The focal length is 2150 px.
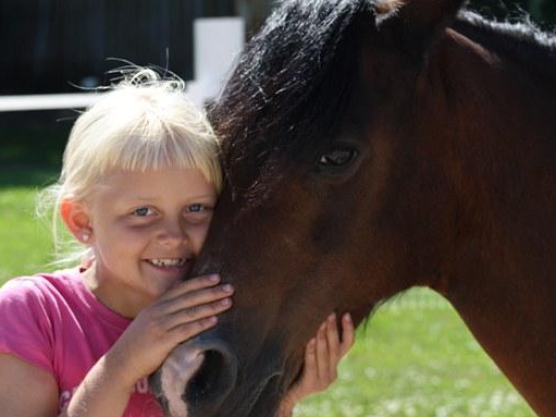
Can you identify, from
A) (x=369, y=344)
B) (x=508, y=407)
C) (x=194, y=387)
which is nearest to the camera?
(x=194, y=387)

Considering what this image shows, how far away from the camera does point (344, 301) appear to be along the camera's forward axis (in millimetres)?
4032

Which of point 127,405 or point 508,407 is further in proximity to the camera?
point 508,407

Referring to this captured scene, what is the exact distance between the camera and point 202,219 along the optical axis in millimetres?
4083

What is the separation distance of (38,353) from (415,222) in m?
0.75

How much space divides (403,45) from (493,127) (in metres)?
0.25

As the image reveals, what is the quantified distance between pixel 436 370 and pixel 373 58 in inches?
319

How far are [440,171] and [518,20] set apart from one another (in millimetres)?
734

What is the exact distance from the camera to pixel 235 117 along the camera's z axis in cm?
401

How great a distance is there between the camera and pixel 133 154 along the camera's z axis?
13.2 ft

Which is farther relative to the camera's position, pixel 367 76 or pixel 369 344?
pixel 369 344

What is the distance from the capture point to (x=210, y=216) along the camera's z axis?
13.4 feet

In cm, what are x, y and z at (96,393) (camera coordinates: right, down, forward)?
(-32, 33, 380)

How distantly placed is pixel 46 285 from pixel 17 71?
3099 cm

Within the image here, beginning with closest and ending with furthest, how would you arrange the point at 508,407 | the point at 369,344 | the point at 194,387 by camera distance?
the point at 194,387 < the point at 508,407 < the point at 369,344

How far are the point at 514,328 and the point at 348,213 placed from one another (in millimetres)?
487

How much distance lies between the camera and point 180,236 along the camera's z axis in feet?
13.2

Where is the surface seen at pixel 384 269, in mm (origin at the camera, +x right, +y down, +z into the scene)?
(201, 115, 4055)

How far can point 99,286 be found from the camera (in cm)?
429

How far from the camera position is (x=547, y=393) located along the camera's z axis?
421cm

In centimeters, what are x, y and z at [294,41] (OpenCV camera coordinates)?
(3, -30, 394)

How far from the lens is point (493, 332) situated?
14.0ft

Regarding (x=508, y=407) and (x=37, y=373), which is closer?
(x=37, y=373)
